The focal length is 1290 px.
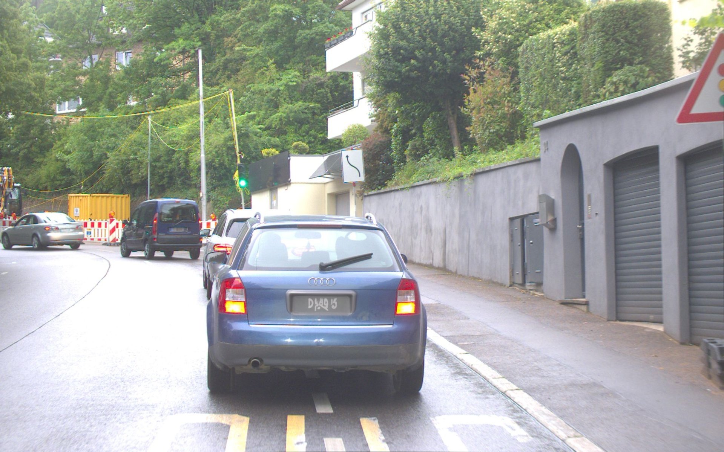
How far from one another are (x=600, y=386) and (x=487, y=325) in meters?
5.38

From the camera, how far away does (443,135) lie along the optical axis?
31.9m

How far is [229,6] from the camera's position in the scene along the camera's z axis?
6820cm

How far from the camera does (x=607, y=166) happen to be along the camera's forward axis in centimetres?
1657

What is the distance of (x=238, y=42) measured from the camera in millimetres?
64249

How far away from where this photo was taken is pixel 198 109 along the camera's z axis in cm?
6050

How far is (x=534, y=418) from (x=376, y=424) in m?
1.19

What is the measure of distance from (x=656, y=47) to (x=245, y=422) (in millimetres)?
12793

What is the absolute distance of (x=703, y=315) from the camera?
13479 mm

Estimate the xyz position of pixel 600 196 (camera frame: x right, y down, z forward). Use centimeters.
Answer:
(312, -32, 1674)

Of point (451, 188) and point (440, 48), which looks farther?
point (440, 48)

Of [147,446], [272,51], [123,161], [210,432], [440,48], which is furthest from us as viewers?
[123,161]

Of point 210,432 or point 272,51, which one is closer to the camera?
point 210,432

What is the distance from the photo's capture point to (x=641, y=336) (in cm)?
1427

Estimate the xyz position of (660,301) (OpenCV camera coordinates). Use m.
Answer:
(3.53, 0.94, 15.14)

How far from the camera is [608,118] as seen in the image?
16.6m

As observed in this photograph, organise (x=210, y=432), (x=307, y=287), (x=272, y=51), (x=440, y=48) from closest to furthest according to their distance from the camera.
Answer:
(x=210, y=432), (x=307, y=287), (x=440, y=48), (x=272, y=51)

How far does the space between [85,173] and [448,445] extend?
65.9m

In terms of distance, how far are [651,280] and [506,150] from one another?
11635 mm

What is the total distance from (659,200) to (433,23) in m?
15.7

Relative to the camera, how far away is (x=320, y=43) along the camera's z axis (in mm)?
61738

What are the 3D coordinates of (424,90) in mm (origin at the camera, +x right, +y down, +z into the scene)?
(1582, -3165, 31545)

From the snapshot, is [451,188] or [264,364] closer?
[264,364]
